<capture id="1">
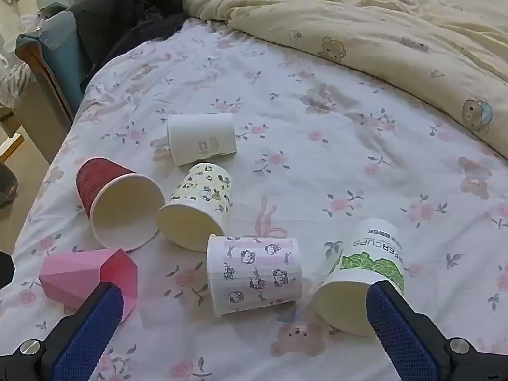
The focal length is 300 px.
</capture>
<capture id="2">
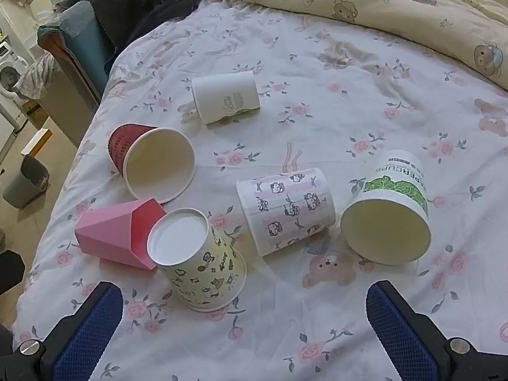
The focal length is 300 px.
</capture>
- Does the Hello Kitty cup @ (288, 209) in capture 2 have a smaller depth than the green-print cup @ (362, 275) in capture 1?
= Nope.
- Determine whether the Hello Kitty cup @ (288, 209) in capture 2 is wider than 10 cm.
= Nope.
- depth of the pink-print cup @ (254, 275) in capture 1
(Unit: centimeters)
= 21.8
